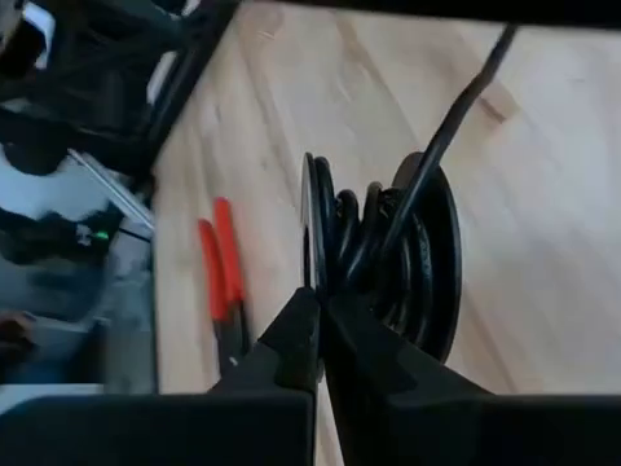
The point at [393, 97] lies at roughly 24.4 cm from the camera.
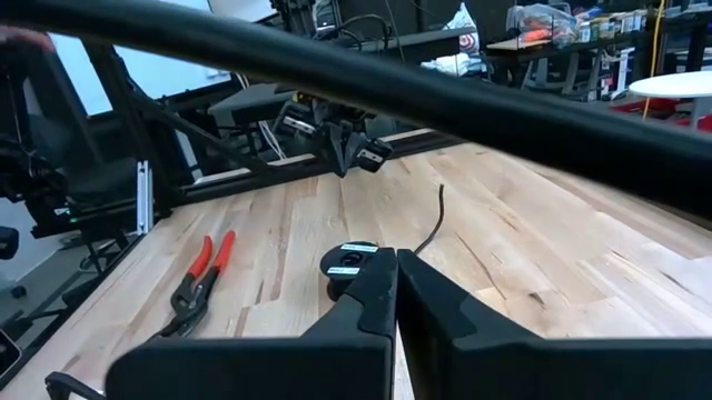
The point at [405, 133] lies at roughly 87.2 cm from the camera.
